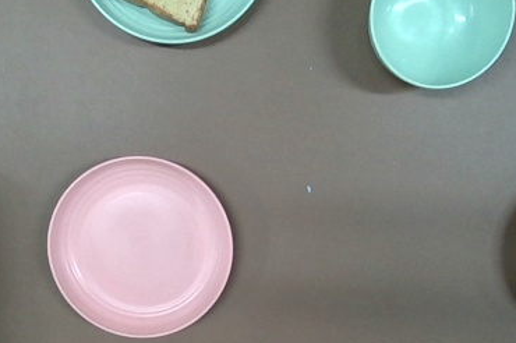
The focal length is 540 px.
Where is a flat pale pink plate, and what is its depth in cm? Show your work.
Position in the image: (141, 244)
Edges: (48, 247), (233, 247)
Size in the image = 233 − 48 = 185 px
Real size ≈ 20.3 cm
Distance = focal length × real size / size in the image = 540 × 20.3 / 185 = 59.3 cm
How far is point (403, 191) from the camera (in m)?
0.585
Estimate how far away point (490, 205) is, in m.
0.586
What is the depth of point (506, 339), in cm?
61.4
